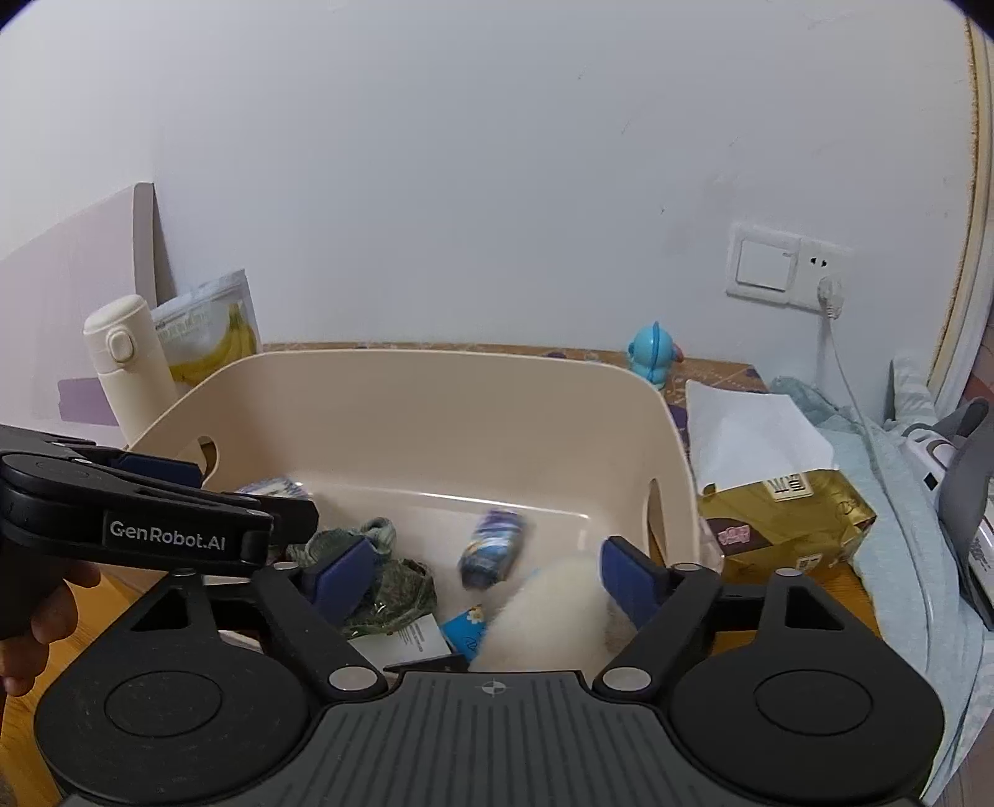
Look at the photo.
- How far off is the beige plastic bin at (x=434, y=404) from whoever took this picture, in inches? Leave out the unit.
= 12.1
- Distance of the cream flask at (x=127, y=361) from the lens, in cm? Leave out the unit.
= 27.6
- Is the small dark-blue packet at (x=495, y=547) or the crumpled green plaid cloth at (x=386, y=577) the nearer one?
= crumpled green plaid cloth
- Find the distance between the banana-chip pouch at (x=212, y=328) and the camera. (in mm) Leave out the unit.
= 388
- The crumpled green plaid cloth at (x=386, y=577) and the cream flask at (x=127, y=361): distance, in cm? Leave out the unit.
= 26.4
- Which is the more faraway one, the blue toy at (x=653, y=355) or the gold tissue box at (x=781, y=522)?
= blue toy
